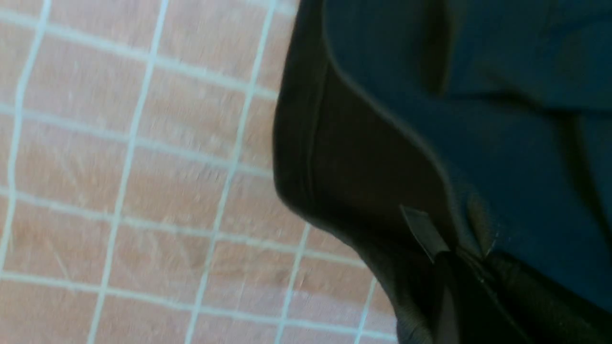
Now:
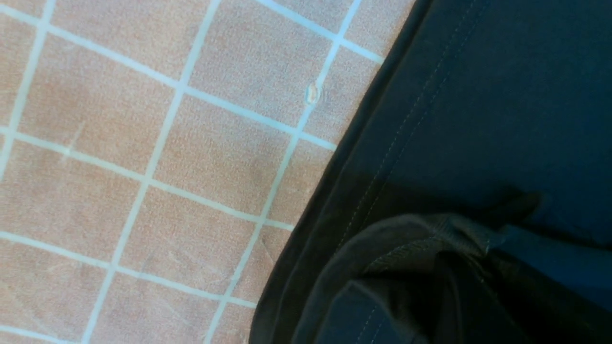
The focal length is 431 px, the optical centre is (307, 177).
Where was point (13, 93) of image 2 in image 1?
out of view
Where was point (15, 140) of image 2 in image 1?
out of view
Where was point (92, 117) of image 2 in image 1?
out of view
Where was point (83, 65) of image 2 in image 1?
out of view
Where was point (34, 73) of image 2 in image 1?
out of view
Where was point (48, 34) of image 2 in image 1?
out of view
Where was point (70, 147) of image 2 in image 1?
out of view
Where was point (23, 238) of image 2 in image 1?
out of view
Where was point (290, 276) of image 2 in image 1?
on the gripper
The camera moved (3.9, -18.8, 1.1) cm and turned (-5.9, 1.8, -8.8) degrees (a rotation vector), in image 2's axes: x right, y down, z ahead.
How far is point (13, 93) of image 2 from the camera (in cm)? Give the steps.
Same point in image 1: out of view, so can't triangulate
Estimated depth ≈ 14.6 cm
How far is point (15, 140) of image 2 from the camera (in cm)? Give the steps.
Same point in image 1: out of view, so can't triangulate
Estimated depth ≈ 15.0 cm
